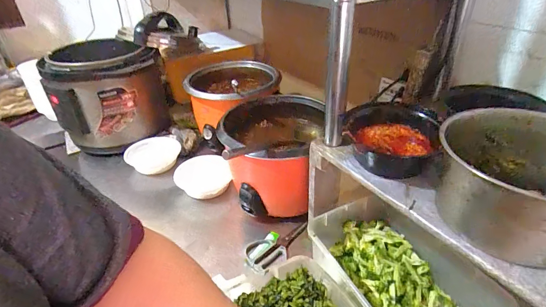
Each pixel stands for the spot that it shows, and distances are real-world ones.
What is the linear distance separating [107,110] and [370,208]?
0.758 metres

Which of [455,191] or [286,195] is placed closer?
[455,191]

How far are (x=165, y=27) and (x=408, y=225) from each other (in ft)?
3.133

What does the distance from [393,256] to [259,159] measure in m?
0.327

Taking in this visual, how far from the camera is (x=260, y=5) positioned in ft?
3.223

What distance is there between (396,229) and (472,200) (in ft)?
1.075

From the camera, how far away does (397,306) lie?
556 mm

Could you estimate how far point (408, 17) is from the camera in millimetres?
688

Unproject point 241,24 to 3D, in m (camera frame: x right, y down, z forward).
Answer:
(-0.115, -0.467, 1.147)

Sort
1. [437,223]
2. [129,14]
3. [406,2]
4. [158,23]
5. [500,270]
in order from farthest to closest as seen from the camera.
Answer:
[129,14] > [158,23] > [406,2] > [437,223] > [500,270]

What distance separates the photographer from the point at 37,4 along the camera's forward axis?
57.34 inches

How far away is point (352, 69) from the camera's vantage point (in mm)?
959

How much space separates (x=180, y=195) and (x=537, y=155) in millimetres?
740

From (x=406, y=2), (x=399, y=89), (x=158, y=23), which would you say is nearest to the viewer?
(x=406, y=2)

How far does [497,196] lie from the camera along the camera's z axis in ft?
1.069

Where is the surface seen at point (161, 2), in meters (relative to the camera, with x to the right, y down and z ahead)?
(-0.424, -0.576, 1.206)

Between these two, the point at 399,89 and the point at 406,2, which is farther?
the point at 399,89

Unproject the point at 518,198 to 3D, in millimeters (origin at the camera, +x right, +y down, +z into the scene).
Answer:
(241, 44, 310)

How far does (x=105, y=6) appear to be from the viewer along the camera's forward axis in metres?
1.486

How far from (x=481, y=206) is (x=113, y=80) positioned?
2.879 ft

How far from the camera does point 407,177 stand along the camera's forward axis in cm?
47.5

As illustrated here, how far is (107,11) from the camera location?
4.931 feet

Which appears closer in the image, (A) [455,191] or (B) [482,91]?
(A) [455,191]
